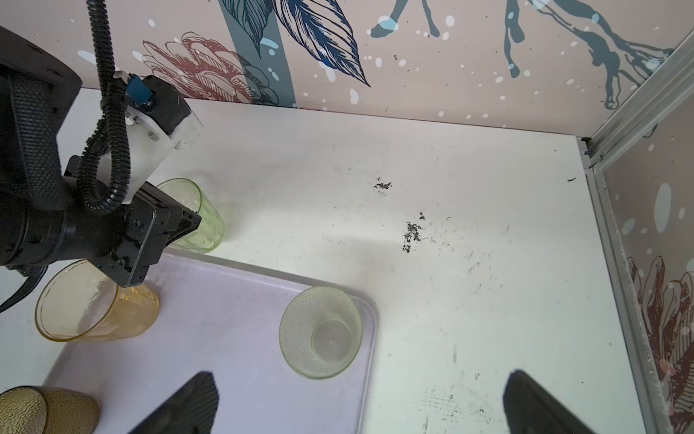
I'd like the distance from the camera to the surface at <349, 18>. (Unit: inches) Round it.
17 in.
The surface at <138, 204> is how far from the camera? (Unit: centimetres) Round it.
23 cm.
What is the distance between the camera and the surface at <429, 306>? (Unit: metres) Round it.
0.40 m.
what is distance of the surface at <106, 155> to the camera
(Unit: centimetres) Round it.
22 cm.
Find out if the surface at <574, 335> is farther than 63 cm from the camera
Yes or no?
No.
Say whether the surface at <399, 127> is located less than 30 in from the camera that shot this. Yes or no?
Yes.
